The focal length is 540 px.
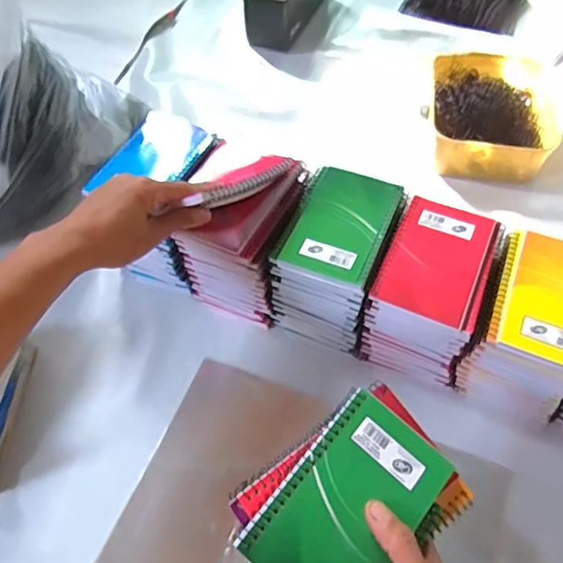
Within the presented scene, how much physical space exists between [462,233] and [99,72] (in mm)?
623

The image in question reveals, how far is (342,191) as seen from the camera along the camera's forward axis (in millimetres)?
528

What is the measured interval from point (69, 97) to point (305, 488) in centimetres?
52.2

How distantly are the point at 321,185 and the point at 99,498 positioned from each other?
36.9 cm

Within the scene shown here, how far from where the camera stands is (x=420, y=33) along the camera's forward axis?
88.6 centimetres

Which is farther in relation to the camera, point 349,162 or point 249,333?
point 349,162

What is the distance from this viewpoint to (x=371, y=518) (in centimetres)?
33.2

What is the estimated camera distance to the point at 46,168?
638 millimetres

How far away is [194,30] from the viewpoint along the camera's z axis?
933 millimetres

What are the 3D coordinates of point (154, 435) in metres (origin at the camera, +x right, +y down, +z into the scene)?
(-0.128, 0.155, 0.546)

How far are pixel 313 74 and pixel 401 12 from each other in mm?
221

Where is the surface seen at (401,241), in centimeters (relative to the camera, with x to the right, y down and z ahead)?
(11.2, -3.8, 50.1)

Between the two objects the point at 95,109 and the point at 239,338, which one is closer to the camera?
the point at 239,338

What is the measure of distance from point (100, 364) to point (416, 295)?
0.353 metres

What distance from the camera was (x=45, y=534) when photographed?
49.2 cm

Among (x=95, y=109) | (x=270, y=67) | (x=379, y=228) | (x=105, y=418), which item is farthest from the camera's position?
(x=270, y=67)

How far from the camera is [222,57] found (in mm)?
896

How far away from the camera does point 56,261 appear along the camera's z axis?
1.246 feet

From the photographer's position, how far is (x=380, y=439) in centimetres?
36.2

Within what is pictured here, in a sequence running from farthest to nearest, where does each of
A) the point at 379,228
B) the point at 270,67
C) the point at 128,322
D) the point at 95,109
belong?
the point at 270,67, the point at 95,109, the point at 128,322, the point at 379,228

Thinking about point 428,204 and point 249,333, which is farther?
point 249,333

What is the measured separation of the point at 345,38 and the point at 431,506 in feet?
2.561

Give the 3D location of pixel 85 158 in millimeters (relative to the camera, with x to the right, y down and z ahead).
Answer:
(-253, -159, 690)
